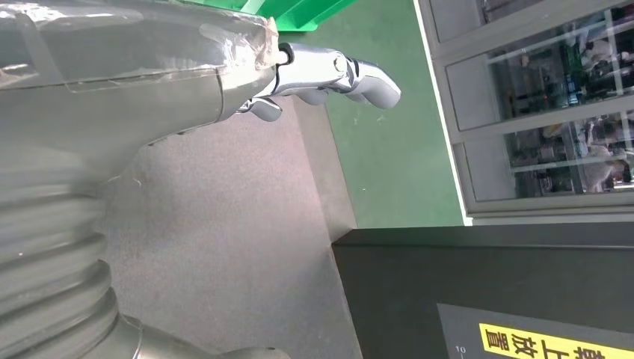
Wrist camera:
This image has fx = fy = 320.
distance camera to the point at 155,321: 7.2 in
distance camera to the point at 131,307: 6.9 in
